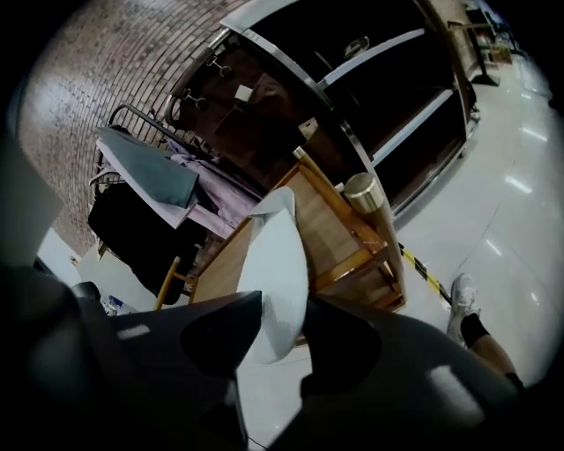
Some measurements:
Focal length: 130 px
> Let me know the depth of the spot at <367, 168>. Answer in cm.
36.3 cm
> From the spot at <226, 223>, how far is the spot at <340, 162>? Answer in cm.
50.3 cm
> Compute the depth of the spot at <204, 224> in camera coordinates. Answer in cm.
53.6 cm
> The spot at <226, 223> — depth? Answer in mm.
555 mm
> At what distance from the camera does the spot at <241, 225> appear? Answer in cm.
39.2 cm
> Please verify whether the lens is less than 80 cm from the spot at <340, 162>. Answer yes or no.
yes
